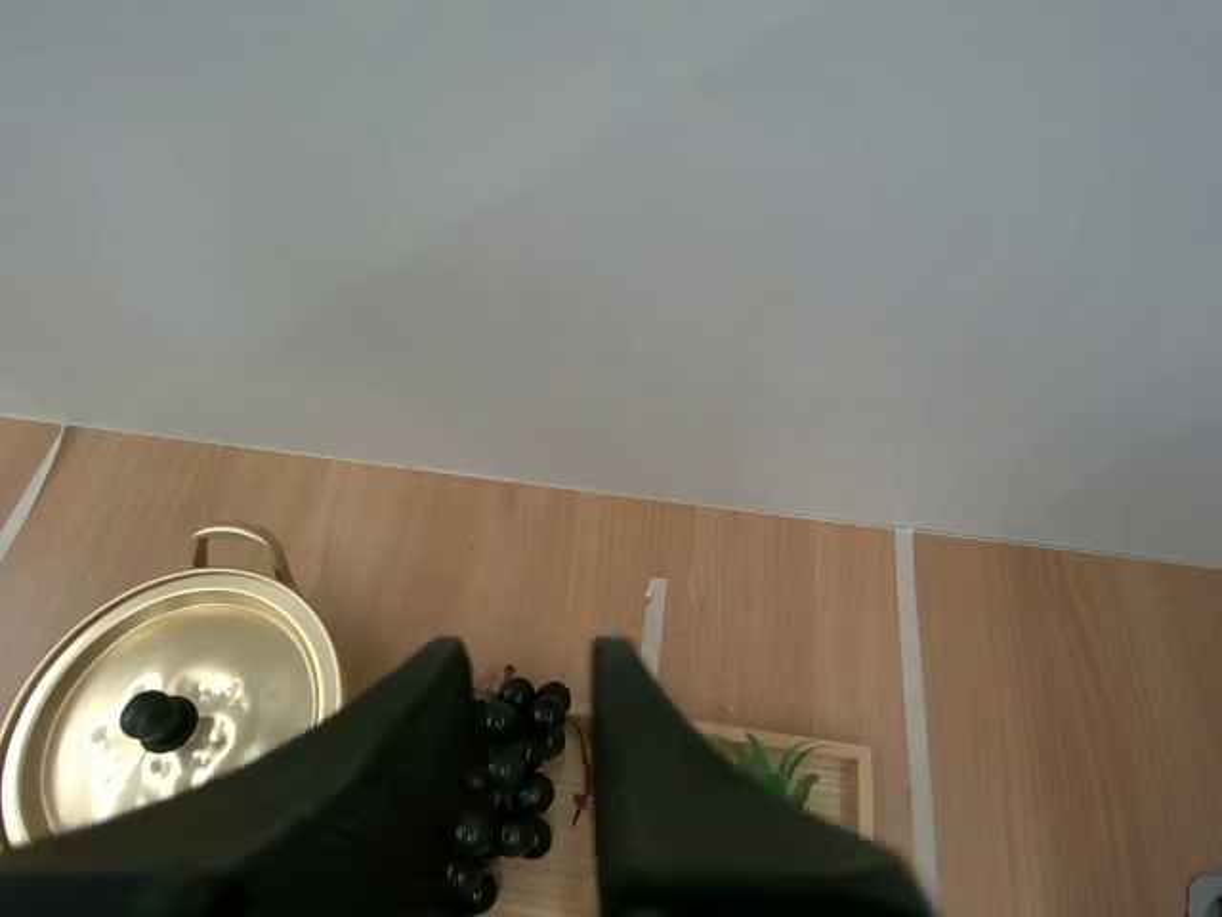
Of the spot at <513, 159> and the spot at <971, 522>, the spot at <971, 522> is lower.
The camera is 46.4 centimetres above the tabletop.
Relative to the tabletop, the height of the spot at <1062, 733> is 0.0 centimetres.
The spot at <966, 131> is 30.6 centimetres above the tabletop.
